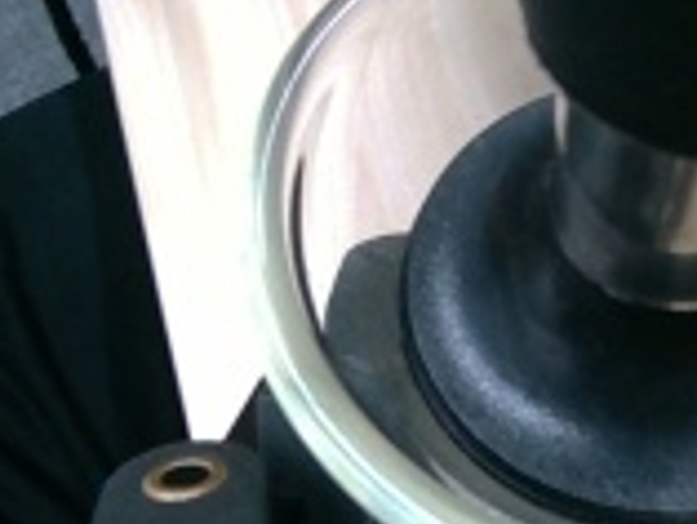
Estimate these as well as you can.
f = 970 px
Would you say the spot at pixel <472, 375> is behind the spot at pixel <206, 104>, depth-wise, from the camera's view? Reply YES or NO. NO
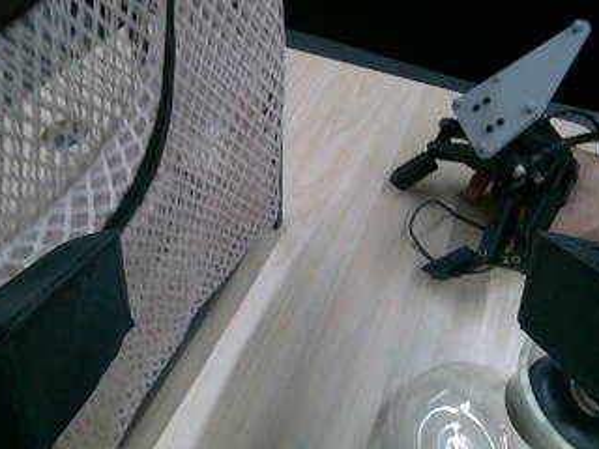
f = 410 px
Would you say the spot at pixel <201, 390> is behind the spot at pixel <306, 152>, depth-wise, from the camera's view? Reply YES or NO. NO
